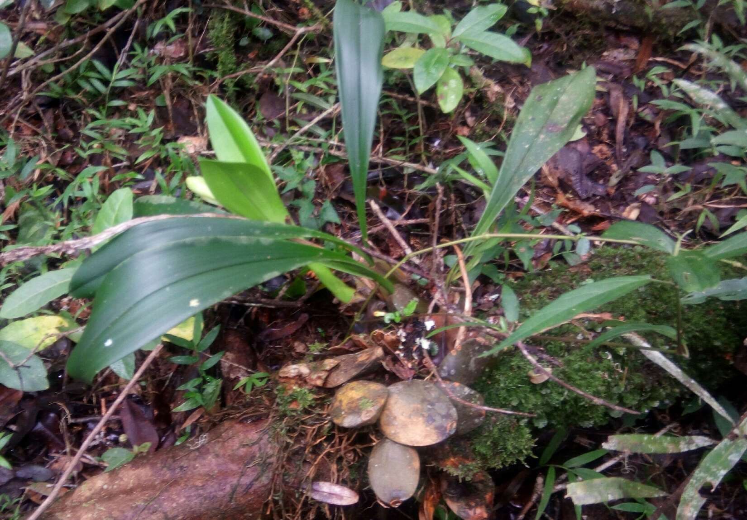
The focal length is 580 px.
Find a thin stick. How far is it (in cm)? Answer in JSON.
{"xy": [570, 386], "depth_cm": 50.5}
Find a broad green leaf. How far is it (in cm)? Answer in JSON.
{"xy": [179, 284], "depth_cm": 42.0}
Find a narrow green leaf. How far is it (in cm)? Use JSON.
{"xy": [538, 137], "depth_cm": 56.0}
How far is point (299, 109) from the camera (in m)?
0.787
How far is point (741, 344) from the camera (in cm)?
56.0
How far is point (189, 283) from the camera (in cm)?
42.3
